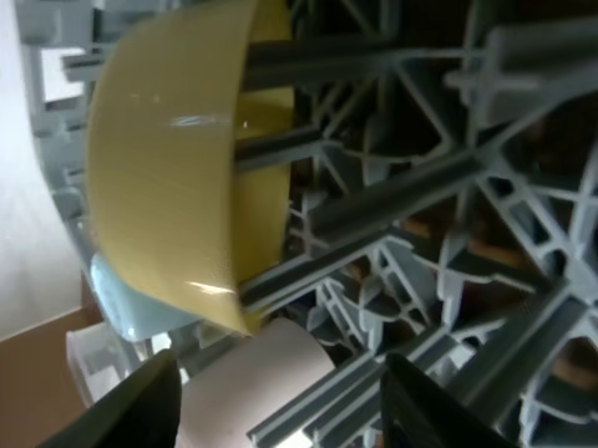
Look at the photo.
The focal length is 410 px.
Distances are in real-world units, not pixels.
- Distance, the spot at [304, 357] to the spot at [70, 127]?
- I get 26 centimeters.
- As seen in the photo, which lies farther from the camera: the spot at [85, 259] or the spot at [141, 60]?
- The spot at [85, 259] is the more distant one.
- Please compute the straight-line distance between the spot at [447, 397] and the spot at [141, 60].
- My estimate is 11 centimeters.
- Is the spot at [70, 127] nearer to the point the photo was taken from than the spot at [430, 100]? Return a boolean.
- False
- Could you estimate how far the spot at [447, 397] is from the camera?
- It's about 7 centimeters away.
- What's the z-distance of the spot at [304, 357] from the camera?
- Estimated at 22 centimeters.
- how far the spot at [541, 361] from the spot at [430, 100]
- approx 9 centimeters
